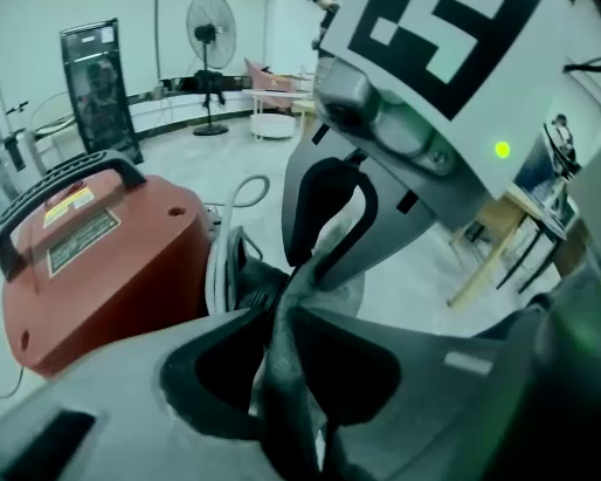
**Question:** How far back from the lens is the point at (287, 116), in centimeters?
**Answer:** 164.7 centimeters

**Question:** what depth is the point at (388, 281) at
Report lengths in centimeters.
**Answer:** 65.1 centimeters

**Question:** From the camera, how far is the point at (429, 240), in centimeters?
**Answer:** 86.6 centimeters

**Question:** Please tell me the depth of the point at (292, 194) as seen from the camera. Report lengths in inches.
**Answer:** 5.0 inches

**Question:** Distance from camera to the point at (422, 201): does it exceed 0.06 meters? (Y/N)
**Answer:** Y

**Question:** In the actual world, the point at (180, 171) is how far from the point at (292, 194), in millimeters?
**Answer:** 1185 millimeters

